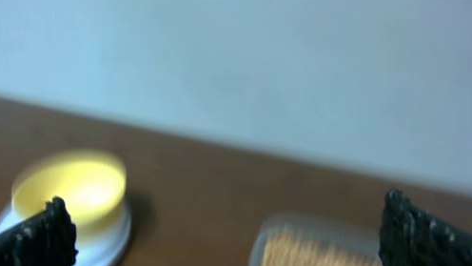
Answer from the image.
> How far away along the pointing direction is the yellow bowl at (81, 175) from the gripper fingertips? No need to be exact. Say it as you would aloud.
Twenty-six centimetres
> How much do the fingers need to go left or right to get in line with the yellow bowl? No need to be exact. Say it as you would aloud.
Eighteen centimetres to the left
